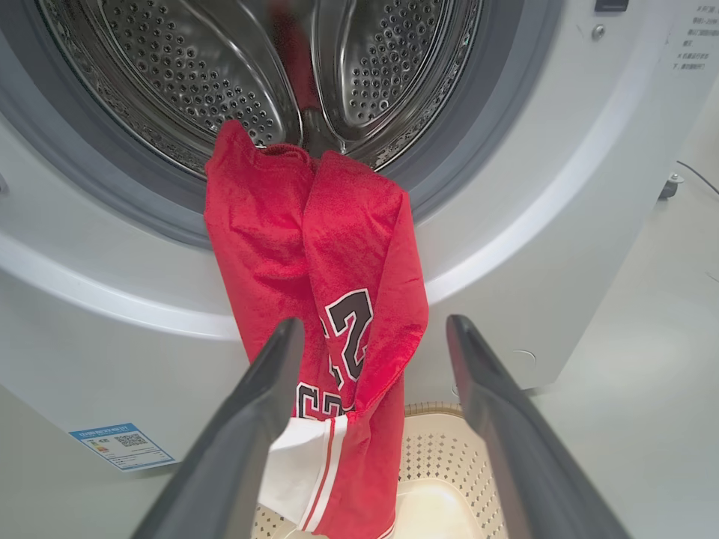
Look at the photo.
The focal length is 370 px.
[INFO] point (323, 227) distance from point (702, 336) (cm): 64.5
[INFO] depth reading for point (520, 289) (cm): 32.5
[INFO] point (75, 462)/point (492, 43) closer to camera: point (492, 43)
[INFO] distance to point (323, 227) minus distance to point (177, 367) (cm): -5.3
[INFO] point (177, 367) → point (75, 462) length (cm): 30.6
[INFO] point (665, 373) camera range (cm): 50.6
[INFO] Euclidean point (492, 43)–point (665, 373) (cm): 54.1
